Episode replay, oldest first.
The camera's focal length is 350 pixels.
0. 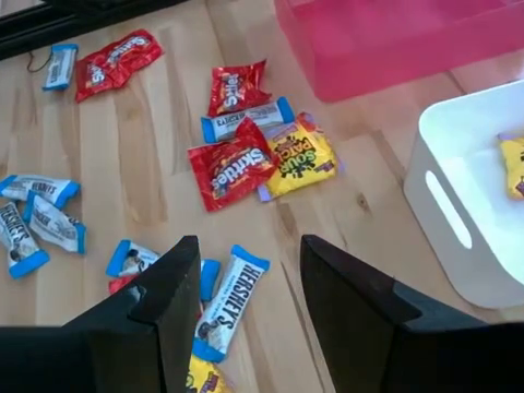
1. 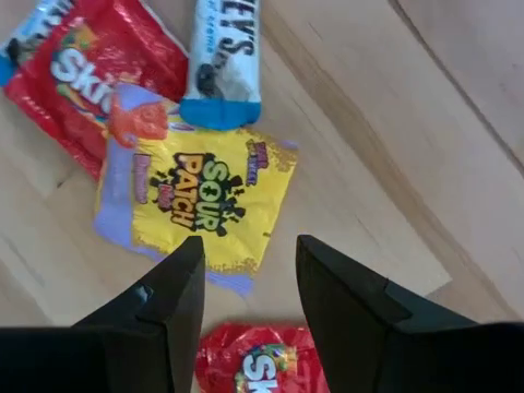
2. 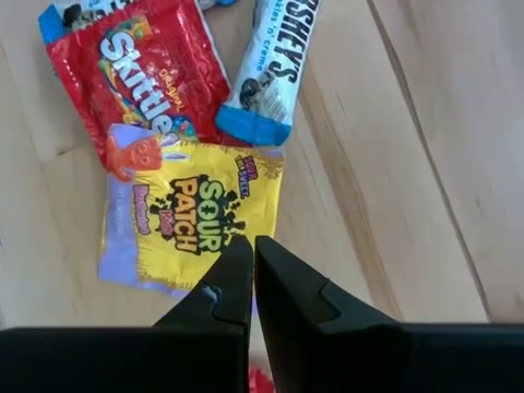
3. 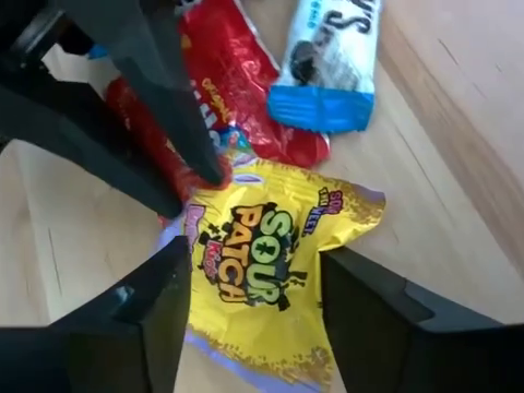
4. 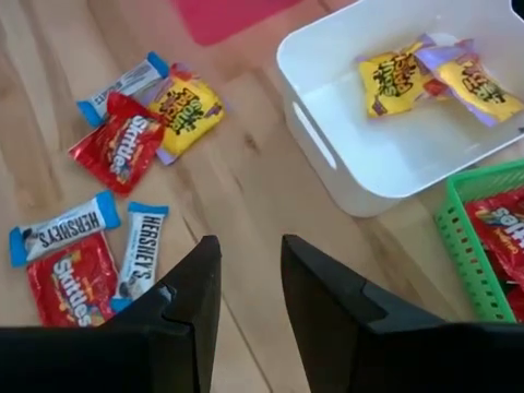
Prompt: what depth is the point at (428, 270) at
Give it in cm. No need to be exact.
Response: 28 cm

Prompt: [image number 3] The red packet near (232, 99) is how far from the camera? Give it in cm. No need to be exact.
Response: 13 cm

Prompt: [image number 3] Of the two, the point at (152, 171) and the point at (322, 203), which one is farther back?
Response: the point at (152, 171)

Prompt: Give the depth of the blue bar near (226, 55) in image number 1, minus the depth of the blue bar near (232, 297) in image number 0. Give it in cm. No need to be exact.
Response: -14 cm

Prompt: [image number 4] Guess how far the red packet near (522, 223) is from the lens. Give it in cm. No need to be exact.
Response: 26 cm

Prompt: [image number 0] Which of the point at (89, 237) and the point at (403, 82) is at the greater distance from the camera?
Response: the point at (403, 82)

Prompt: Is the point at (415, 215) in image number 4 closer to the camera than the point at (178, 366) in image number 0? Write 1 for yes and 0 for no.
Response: 0

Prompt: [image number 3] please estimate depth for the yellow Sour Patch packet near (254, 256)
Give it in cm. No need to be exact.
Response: 11 cm

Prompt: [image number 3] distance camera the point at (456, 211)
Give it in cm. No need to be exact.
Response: 11 cm

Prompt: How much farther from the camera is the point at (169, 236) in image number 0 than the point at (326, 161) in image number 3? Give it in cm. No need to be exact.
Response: 20 cm

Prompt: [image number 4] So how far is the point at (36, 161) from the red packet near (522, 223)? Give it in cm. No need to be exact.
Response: 40 cm

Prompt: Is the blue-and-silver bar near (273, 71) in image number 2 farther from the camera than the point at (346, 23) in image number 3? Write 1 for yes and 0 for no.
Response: 1

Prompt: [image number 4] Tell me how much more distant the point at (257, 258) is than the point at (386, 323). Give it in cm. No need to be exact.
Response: 22 cm

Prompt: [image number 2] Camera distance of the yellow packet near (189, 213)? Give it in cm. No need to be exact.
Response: 16 cm

